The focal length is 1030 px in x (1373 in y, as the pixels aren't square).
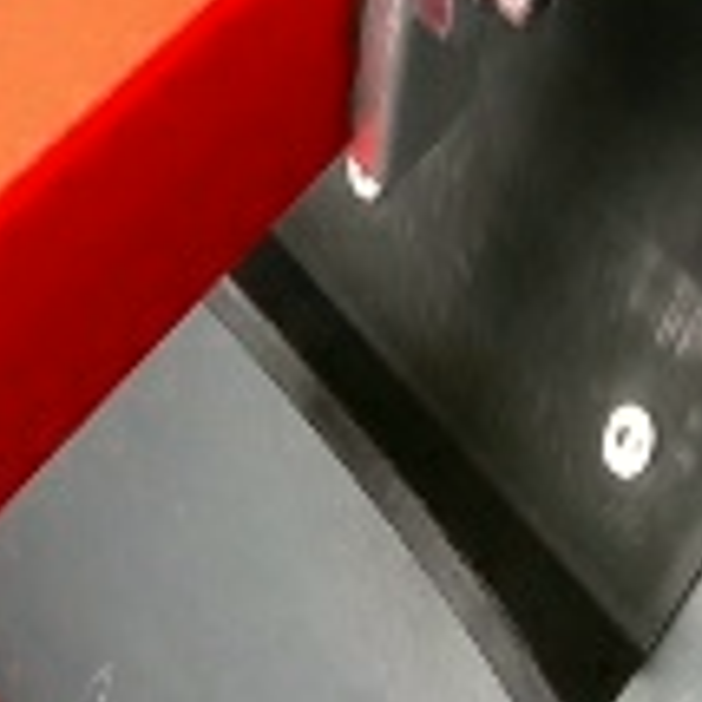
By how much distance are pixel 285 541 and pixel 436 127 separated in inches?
5.18

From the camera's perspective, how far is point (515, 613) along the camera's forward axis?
0.181 meters

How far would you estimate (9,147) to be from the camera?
10.2cm

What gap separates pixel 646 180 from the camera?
225 millimetres

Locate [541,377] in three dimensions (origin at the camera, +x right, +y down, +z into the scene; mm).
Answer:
(41, 4, 232)

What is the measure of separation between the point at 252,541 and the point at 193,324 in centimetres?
4.6

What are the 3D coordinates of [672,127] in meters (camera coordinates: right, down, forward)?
(0.068, -0.036, 0.223)

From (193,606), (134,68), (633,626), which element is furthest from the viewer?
(193,606)

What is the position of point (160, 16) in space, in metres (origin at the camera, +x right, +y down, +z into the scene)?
(-0.021, -0.028, 0.110)

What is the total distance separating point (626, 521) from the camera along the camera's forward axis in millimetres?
224

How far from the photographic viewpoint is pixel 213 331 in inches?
10.78

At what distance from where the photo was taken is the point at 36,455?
0.126 metres

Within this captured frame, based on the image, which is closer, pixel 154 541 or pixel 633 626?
pixel 633 626

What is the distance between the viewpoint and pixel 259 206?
0.454 feet

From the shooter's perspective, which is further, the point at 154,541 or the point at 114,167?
the point at 154,541

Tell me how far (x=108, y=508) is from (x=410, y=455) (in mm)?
114

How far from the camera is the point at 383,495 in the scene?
192 mm

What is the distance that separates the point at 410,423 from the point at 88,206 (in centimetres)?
12.1

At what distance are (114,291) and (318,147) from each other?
0.036 metres

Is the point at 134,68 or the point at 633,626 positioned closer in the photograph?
the point at 134,68

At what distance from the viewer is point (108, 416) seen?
0.286 m

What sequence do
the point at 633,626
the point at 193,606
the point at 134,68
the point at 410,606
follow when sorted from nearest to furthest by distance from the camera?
the point at 134,68 → the point at 633,626 → the point at 410,606 → the point at 193,606

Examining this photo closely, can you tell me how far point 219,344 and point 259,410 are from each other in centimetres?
1.8
